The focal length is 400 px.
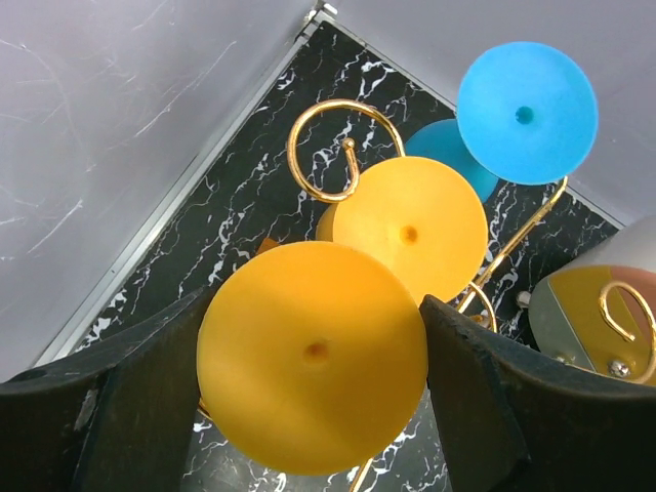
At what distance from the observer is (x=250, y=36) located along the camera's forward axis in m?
0.458

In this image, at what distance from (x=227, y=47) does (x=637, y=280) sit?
47.2 centimetres

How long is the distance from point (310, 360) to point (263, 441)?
28mm

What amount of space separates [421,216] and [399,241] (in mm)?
17

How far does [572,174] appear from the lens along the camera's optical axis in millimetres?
632

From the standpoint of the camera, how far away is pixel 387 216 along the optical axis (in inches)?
7.56

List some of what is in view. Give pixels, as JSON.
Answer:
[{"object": "blue glass", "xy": [525, 113]}, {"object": "gold wire curl", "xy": [350, 145]}]

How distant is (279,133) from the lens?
1.778ft

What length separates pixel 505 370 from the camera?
78 mm

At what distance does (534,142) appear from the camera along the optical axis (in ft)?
0.669

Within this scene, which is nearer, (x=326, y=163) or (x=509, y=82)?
(x=509, y=82)

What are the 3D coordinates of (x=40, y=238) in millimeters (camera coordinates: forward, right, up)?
(319, -225, 8)

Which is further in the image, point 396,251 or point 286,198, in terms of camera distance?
point 286,198

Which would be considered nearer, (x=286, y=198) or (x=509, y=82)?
(x=509, y=82)

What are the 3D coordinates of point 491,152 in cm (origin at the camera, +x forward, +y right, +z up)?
(19.6, 8.4, 4.7)

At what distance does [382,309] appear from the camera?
0.124 meters

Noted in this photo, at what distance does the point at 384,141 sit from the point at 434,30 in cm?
16.3

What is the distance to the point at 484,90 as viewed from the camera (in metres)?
0.204
